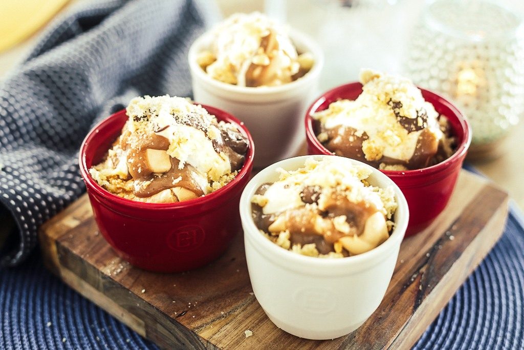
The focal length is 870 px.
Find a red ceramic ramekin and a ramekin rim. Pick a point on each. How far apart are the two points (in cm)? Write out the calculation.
Red ceramic ramekin: at (164, 221), depth ≈ 49.7 cm
Ramekin rim: at (171, 205), depth ≈ 48.8 cm
Gap across the image ≈ 1.1 cm
Depth gap = 49.7 − 48.8 = 0.9 cm
Distance = √(gap across the image² + depth gap²) = √(1.1² + 0.9²) = 1.4 cm
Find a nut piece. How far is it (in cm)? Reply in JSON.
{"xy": [368, 235], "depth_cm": 45.5}
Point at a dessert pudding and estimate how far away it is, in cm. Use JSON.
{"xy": [171, 153], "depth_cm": 49.4}
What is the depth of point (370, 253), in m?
0.447
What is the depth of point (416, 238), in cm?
57.4
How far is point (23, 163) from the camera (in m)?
0.600
